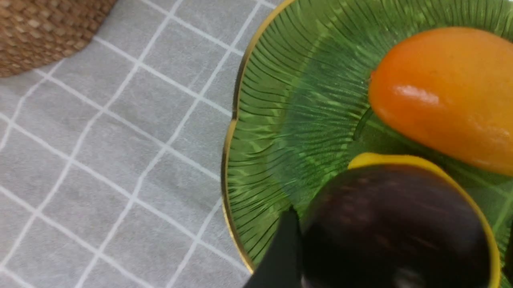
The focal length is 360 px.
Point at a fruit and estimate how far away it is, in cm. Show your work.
Location: (441, 87)
Edges: (440, 28), (440, 151)
Size in the image = 151 - 28 = 123 px
Actual size ≈ 6.1 cm
Depth = focal length × actual size / size in the image = 360 × 6.1 / 123 = 17.9 cm
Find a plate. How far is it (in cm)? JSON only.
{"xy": [305, 124], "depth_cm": 23.3}
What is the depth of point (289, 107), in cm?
23.1
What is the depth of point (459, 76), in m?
0.17
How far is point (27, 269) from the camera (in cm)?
22.6
